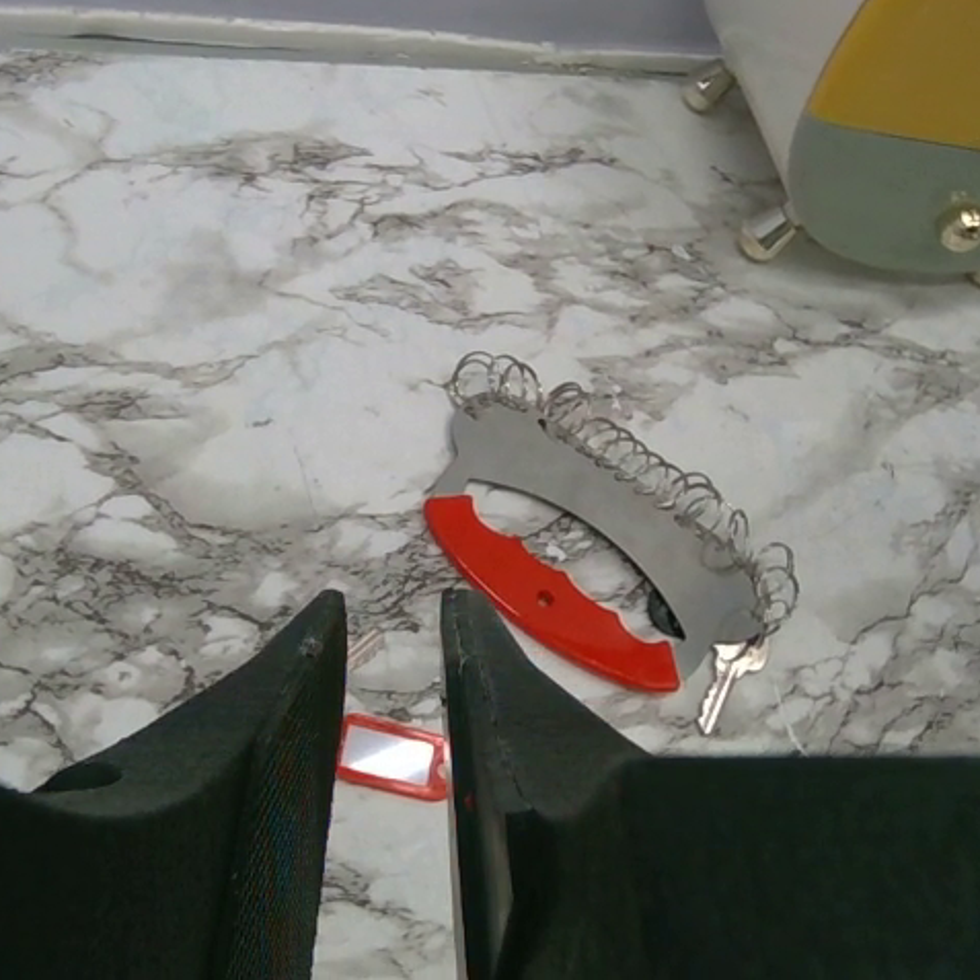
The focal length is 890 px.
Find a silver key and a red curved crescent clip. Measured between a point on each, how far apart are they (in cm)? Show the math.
Silver key: at (740, 660), depth ≈ 34.7 cm
Red curved crescent clip: at (559, 615), depth ≈ 33.5 cm
Offset in the image plane ≈ 7.5 cm
Depth offset = 34.7 - 33.5 = 1.2 cm
Distance = sqrt(offset in the image plane^2 + depth offset^2) = sqrt(7.5^2 + 1.2^2) = 7.6 cm
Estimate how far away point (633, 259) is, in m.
0.46
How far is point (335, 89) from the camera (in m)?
0.47
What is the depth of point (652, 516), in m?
0.37
